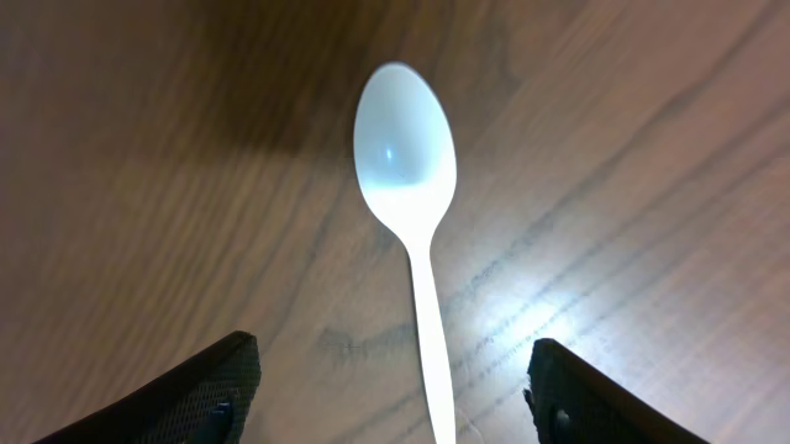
> how far is the spoon off the gripper centerline, left or right? Reply in plain English.
0.004 metres to the right, roughly.
> The spoon is how far from the camera? Reply in plain English.
0.149 metres, roughly.
